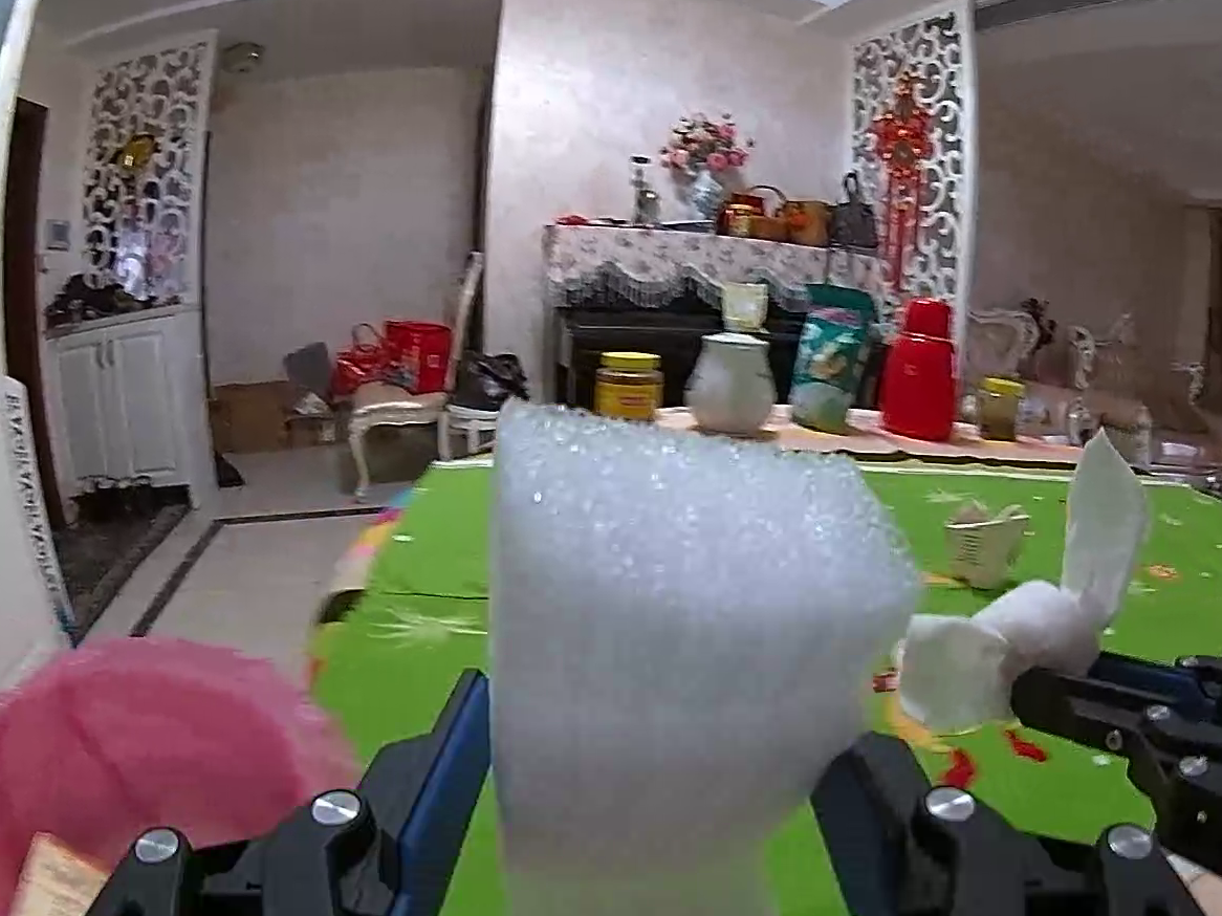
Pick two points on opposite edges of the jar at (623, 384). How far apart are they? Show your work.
Real size ≈ 9.9 cm
Opposite edges: (595, 382), (663, 387)
Apparent size = √((663 − 595)² + (387 − 382)²) = 68 px
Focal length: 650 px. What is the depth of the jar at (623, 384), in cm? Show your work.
Distance = focal length × real size / apparent size = 650 × 9.9 / 68 = 94.6 cm
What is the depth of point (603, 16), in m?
2.323
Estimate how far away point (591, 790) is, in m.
0.088
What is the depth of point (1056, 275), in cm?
342.1
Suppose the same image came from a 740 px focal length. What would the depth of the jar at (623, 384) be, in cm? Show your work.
Distance = focal length × real size / apparent size = 740 × 9.9 / 68 = 107.7 cm
